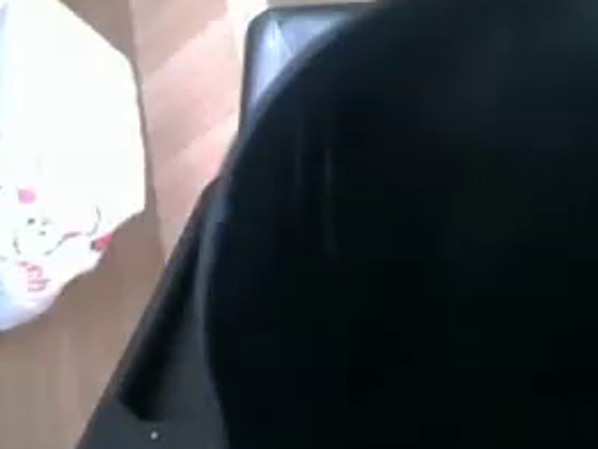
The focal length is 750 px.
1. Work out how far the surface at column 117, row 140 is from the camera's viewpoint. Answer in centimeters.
roughly 52 centimeters
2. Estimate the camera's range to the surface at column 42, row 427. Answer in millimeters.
roughly 526 millimeters
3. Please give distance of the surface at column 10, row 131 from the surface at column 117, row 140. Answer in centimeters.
roughly 8 centimeters
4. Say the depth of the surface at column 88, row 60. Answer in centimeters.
roughly 54 centimeters
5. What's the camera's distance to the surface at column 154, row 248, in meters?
roughly 0.70 meters
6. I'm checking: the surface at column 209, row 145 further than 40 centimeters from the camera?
yep
